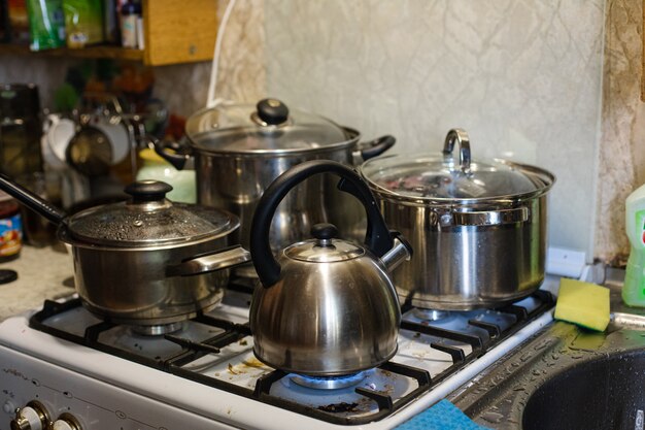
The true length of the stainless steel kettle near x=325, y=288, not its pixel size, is 0.8ft.
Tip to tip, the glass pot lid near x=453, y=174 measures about 0.8ft.
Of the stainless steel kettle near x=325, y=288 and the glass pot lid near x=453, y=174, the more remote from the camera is the glass pot lid.
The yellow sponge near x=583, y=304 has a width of 0.2ft.
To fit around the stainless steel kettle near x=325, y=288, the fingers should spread 0.5ft.
